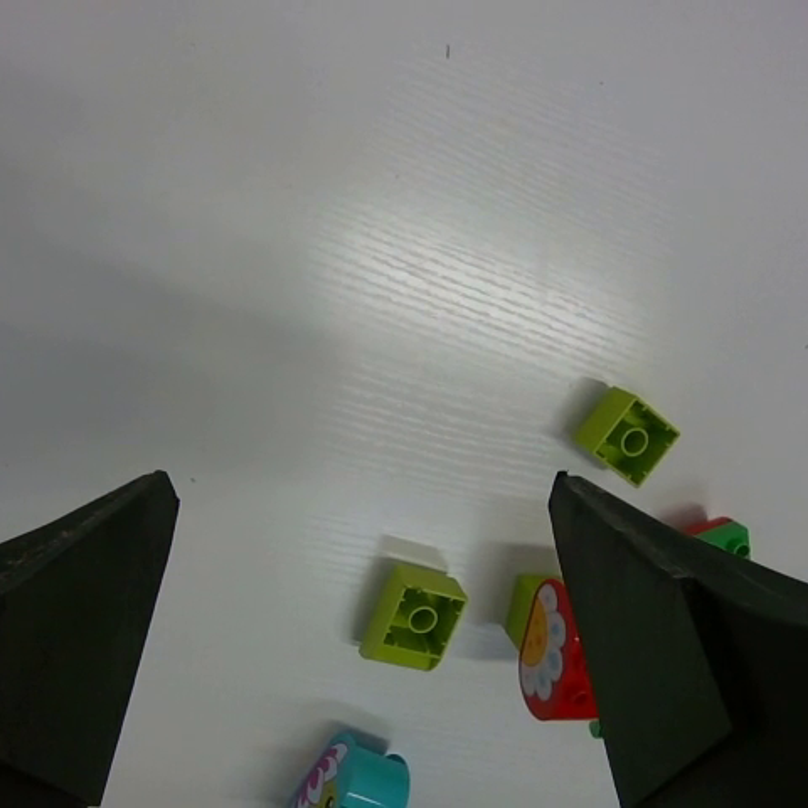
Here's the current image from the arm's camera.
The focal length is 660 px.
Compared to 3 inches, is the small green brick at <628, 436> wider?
no
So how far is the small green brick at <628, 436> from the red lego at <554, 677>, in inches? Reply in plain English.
The direct distance between the small green brick at <628, 436> and the red lego at <554, 677> works out to 4 inches.
